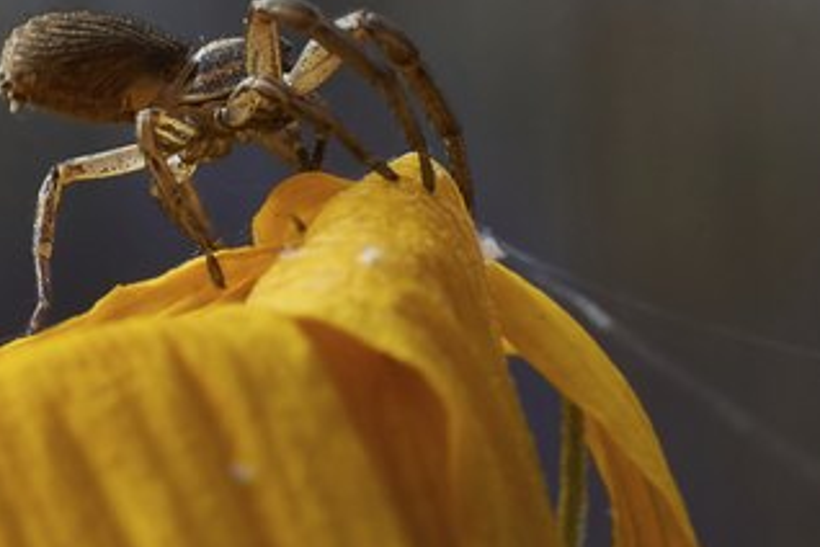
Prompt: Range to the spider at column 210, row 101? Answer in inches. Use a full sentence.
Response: Along the camera's viewing axis, the spider at column 210, row 101 is 2.5 inches out.

